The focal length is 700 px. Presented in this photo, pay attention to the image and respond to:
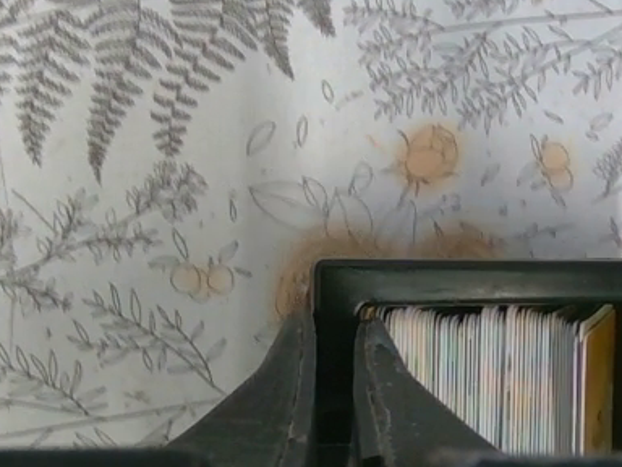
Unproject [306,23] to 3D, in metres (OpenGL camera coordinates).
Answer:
(-0.001, 0.066, -0.224)

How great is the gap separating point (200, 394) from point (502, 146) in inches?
5.01

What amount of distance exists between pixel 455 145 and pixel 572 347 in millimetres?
92

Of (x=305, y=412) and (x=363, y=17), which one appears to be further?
(x=363, y=17)

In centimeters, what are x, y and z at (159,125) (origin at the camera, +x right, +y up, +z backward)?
(-4.6, 3.3, -21.6)

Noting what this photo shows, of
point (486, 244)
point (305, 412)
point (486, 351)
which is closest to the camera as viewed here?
point (305, 412)

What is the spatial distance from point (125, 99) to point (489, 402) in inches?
5.41

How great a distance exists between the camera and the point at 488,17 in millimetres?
233

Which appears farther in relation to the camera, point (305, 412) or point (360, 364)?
point (360, 364)

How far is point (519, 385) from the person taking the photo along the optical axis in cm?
15.9

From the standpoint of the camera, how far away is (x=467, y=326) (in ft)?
0.513

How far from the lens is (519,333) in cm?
15.7

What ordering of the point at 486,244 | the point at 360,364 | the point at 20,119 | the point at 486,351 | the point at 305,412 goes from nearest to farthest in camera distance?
the point at 305,412
the point at 360,364
the point at 486,351
the point at 20,119
the point at 486,244

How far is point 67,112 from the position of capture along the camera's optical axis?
0.212 m

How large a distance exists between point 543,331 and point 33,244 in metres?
0.146

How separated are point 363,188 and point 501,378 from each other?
0.087 m

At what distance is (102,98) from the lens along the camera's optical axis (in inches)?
8.43

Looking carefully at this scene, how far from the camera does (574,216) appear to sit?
0.776ft

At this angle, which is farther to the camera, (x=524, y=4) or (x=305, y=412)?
(x=524, y=4)

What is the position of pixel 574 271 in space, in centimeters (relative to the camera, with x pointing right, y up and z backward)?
(5.5, -0.8, -14.3)

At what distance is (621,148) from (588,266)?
11.5cm

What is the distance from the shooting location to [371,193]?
22.6 cm

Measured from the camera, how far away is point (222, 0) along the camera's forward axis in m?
0.220
